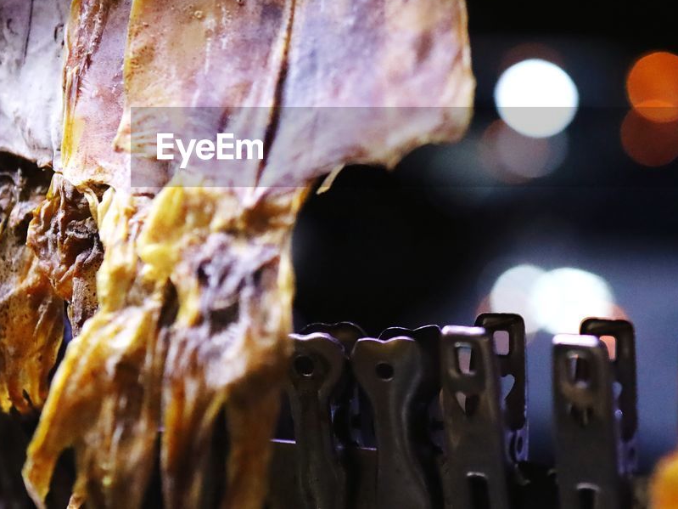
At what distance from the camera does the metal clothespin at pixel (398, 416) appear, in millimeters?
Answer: Around 400mm.
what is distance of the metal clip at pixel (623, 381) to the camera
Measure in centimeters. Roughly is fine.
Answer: 38cm from the camera.
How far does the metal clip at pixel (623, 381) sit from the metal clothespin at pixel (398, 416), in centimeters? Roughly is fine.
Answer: ~6cm
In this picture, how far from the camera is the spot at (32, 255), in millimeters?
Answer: Looks like 453mm.
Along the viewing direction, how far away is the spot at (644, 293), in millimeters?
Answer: 433mm, roughly.
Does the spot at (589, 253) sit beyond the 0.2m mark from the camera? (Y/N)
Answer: Y.
